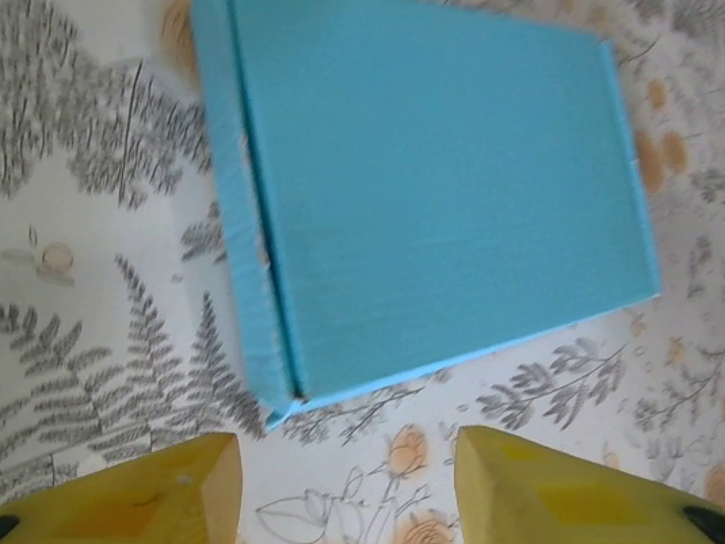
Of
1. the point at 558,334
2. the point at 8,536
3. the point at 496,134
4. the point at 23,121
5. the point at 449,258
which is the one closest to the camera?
the point at 8,536

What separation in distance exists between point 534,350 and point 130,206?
182 millimetres

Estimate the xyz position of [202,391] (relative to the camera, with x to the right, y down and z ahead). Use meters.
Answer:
(-0.049, 0.037, 0.161)

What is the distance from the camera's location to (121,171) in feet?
0.512

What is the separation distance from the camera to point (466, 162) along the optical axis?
0.191m

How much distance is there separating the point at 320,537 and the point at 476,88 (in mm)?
169

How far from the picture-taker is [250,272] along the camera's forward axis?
0.152 metres

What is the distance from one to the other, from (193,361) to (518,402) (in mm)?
145

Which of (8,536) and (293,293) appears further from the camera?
(293,293)

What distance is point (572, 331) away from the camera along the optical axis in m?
0.263

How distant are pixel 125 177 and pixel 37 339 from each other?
53 millimetres

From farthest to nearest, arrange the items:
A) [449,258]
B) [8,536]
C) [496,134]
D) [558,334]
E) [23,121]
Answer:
[558,334]
[496,134]
[449,258]
[23,121]
[8,536]

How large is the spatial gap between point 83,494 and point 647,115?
363 mm

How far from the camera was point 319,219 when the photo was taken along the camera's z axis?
15.4 cm

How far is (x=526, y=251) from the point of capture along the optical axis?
0.203 metres

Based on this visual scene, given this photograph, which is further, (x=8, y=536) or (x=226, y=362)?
(x=226, y=362)

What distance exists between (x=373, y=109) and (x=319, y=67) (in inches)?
0.86

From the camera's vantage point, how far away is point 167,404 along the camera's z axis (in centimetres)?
15.5

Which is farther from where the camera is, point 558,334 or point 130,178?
point 558,334

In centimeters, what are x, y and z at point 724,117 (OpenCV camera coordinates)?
(26.6, -11.4, 39.4)

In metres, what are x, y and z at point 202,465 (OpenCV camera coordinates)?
(-0.023, 0.028, 0.076)

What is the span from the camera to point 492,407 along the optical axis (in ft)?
0.744

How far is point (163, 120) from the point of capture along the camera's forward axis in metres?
0.165
